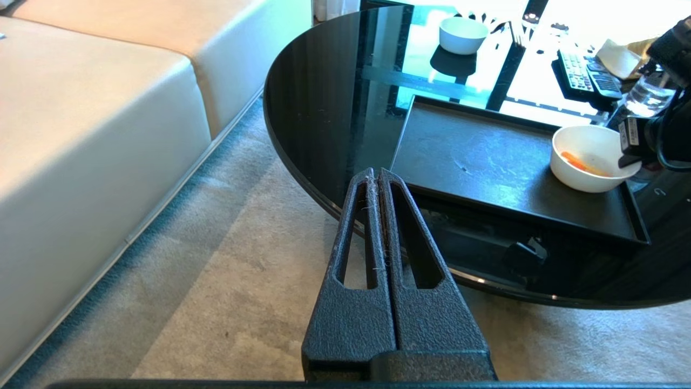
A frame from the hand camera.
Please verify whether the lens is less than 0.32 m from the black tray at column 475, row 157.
Nope
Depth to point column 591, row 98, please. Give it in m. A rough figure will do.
Roughly 0.74 m
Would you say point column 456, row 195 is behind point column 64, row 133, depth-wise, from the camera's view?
Nope
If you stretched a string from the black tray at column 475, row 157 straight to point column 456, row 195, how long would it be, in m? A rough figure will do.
Roughly 0.11 m
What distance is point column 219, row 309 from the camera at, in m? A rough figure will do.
Roughly 0.84 m
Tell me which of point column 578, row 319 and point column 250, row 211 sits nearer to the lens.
Point column 578, row 319
